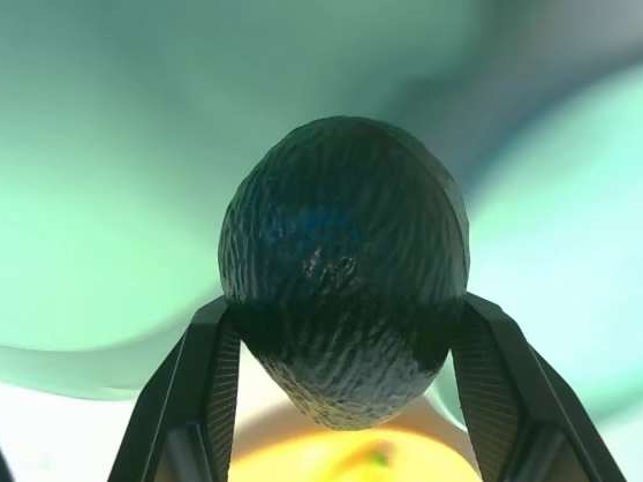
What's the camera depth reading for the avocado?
8.7 cm.

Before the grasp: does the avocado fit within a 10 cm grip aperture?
Yes.

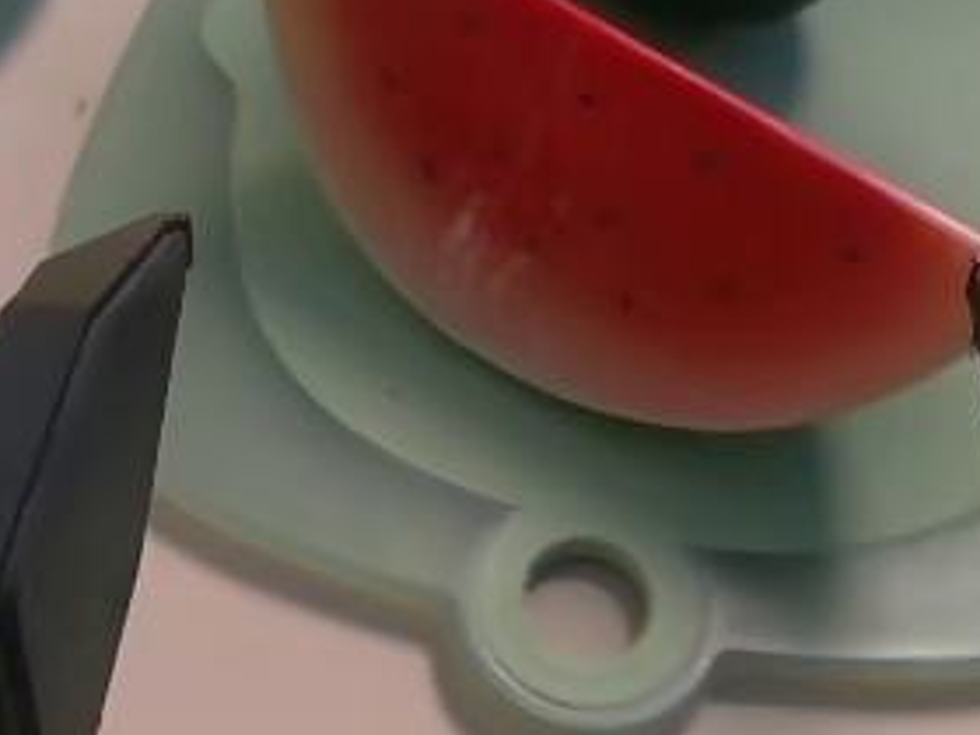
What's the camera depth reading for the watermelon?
19.6 cm.

